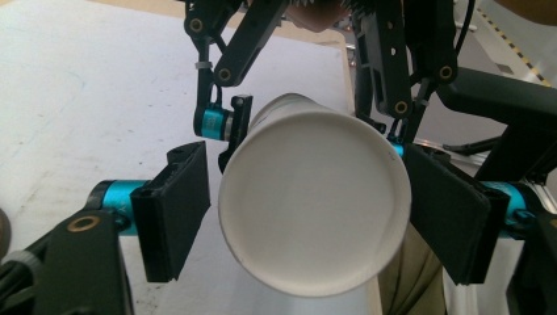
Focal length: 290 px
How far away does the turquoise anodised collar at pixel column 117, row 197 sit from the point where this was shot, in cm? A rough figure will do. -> 7 cm
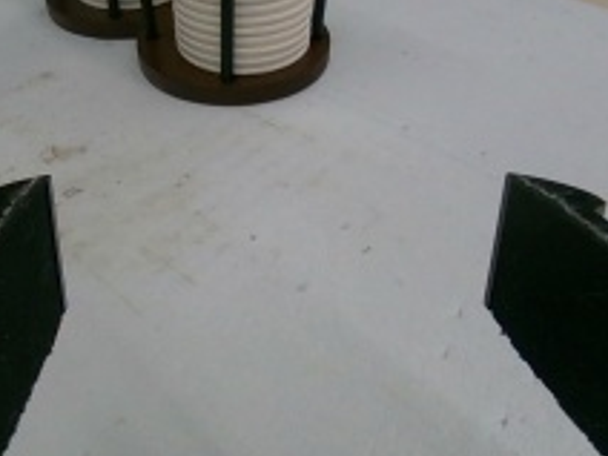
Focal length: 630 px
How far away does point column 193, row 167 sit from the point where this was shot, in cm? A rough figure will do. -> 28 cm
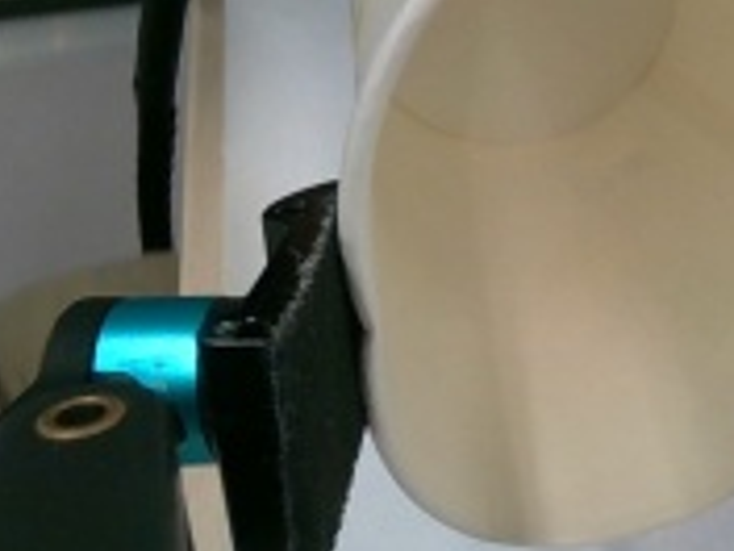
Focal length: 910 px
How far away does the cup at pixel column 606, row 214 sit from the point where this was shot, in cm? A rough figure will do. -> 15 cm
